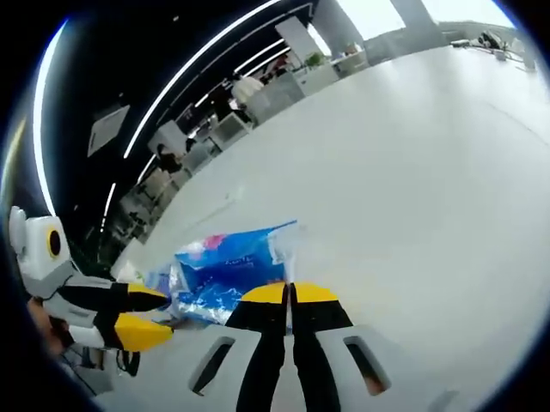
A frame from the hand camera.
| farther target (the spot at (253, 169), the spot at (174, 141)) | The spot at (174, 141) |
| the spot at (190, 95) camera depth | 4.32 meters |
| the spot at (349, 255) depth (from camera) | 0.13 meters |
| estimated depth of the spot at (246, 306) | 0.08 meters |
